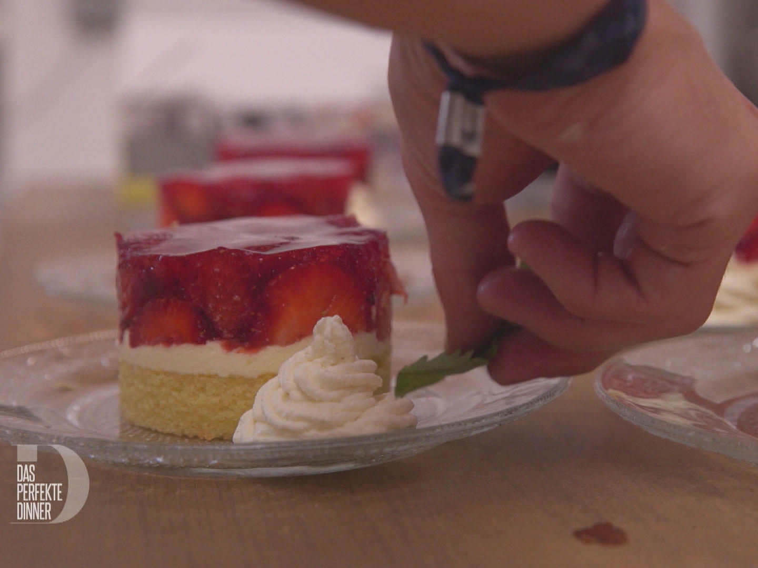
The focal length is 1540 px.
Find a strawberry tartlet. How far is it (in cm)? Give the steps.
Location: (239, 311)
Endpoints: (120, 361), (387, 249)
Size in pixels = √((387 - 120)² + (361 - 249)²) = 290 px
True size ≈ 8.5 cm
Distance from the camera = focal length × true size / size in pixels = 1540 × 8.5 / 290 = 45.1 cm
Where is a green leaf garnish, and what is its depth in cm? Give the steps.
Location: (446, 364)
Endpoints: (395, 387), (518, 326)
Size in pixels = √((518 - 395)² + (387 - 326)²) = 137 px
True size ≈ 4.0 cm
Distance from the camera = focal length × true size / size in pixels = 1540 × 4.0 / 137 = 45.0 cm
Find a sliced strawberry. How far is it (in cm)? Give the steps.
Location: (312, 301)
Endpoints: (268, 309), (365, 292)
Size in pixels = √((365 - 268)² + (309 - 292)²) = 98 px
True size ≈ 2.8 cm
Distance from the camera = focal length × true size / size in pixels = 1540 × 2.8 / 98 = 44.0 cm
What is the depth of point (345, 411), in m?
0.411
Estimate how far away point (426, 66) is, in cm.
36.5
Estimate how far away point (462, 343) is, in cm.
44.3
